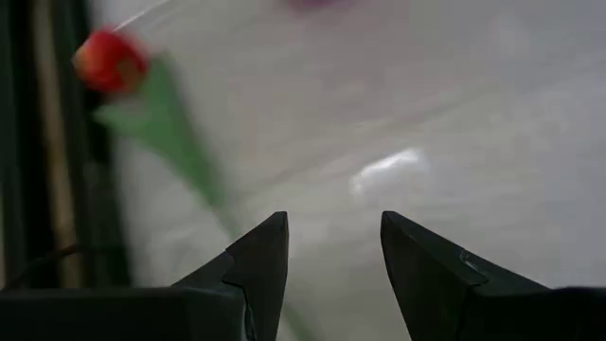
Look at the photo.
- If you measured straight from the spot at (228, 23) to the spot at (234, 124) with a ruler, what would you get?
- around 0.067 meters
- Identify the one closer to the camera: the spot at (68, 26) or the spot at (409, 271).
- the spot at (409, 271)
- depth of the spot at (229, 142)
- around 0.177 meters
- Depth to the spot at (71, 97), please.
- around 0.193 meters
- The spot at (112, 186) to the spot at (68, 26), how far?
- around 0.114 meters
